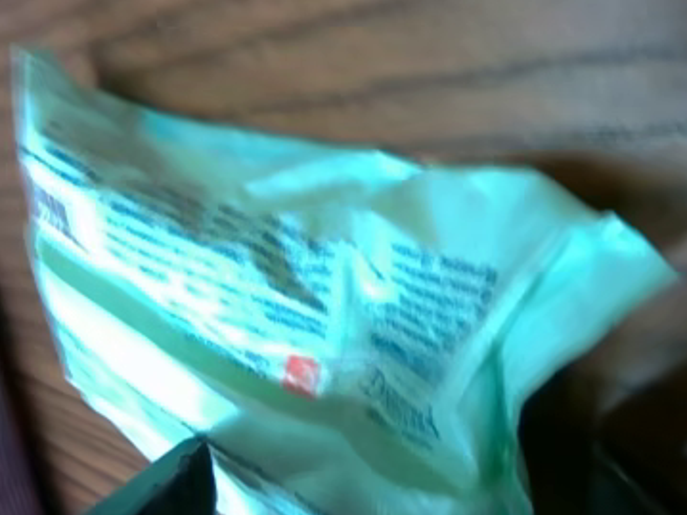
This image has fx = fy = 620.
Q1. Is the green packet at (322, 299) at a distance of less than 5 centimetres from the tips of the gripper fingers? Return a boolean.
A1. True

